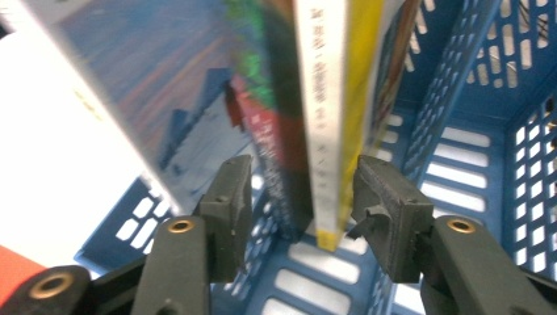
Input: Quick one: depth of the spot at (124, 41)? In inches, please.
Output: About 5.0 inches.
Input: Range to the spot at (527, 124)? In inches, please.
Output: 9.3 inches from the camera.
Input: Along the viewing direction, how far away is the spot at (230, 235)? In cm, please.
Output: Roughly 7.3 centimetres.
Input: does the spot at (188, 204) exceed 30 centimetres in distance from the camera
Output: No
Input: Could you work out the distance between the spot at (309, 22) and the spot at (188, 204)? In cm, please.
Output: Roughly 16.9 centimetres in a straight line.
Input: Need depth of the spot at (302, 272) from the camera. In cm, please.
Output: The spot at (302, 272) sits about 22.5 centimetres away.
